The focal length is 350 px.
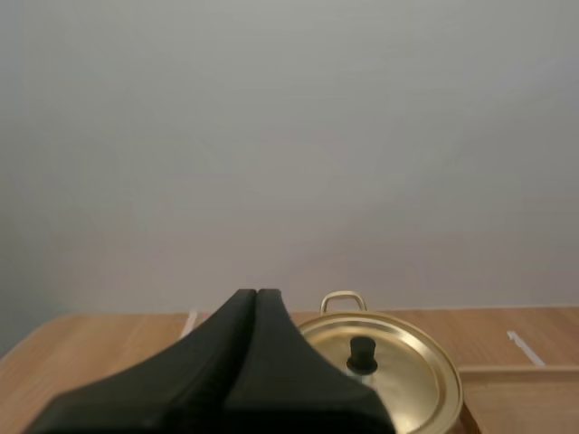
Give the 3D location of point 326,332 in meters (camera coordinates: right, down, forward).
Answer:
(0.032, 0.123, 0.371)

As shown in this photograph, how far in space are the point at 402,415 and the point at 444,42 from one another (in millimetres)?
391

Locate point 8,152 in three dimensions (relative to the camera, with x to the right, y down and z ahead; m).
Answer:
(-0.368, -0.082, 0.446)

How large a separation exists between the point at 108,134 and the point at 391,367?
0.420 metres

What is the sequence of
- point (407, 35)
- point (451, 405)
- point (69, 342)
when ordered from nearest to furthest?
1. point (451, 405)
2. point (407, 35)
3. point (69, 342)

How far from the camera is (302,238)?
1.621 ft

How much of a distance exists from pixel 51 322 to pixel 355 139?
511 mm

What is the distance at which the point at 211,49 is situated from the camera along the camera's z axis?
15.97 inches

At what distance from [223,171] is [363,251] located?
8.79 inches

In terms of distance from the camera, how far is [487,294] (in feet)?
1.737

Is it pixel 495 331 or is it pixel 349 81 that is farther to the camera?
pixel 495 331

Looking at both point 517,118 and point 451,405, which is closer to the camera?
point 451,405

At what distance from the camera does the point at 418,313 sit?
52.8 centimetres

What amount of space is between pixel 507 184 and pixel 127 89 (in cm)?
50.2

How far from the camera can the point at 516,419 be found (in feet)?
1.115

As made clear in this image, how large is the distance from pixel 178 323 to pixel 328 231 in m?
0.257

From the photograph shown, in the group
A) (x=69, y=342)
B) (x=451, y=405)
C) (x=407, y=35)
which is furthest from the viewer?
(x=69, y=342)

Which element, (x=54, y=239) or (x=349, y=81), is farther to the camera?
(x=54, y=239)

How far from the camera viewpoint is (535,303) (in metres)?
0.535

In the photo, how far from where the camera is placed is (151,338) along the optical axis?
0.477m

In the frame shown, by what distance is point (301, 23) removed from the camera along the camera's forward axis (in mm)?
396

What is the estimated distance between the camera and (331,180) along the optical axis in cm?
46.4

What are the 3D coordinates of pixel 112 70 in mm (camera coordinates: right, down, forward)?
(-217, -173, 413)
